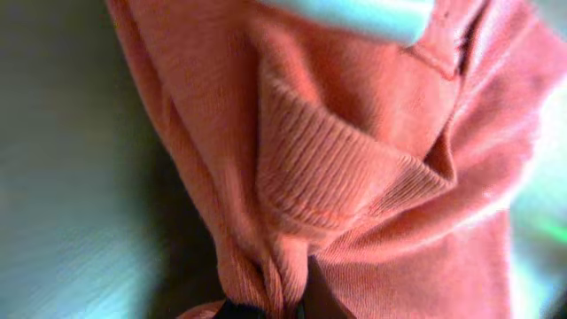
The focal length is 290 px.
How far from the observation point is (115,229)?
0.329ft

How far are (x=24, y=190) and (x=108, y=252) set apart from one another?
3.3cm

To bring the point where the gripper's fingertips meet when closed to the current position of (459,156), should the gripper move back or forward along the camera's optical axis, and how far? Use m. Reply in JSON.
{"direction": "forward", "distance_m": 0.057}

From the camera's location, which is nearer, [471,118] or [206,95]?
[206,95]

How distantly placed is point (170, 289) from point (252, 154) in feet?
0.23

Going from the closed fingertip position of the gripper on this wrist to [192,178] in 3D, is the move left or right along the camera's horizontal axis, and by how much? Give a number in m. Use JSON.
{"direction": "left", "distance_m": 0.027}

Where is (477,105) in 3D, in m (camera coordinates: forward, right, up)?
(0.152, 0.103, 0.029)

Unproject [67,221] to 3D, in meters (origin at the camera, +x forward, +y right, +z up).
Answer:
(0.094, -0.071, -0.020)

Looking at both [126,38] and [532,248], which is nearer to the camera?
[126,38]

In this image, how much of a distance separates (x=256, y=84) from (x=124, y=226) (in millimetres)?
68

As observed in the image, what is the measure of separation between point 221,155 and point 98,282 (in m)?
0.07

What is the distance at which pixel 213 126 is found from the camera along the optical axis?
0.290 ft

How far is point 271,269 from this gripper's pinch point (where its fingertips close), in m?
0.02

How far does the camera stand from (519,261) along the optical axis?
220 mm

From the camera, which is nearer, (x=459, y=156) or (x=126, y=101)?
(x=126, y=101)

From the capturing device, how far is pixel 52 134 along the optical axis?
0.09m

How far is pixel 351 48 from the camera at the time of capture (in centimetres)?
11.1

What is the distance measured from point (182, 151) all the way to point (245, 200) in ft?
0.09

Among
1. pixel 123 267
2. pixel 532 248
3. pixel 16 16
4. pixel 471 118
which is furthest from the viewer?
pixel 532 248

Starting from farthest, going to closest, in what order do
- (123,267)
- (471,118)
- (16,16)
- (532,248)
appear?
(532,248) → (471,118) → (123,267) → (16,16)

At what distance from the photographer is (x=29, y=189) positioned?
87mm

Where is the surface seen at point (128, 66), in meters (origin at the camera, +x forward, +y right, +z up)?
(0.087, -0.048, 0.029)

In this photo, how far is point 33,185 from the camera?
0.09 meters

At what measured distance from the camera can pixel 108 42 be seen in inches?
3.31

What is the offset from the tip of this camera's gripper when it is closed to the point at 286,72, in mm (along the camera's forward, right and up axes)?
(2, 2, 63)

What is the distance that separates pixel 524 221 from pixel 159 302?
0.24 m

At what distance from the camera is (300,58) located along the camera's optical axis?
10.1 centimetres
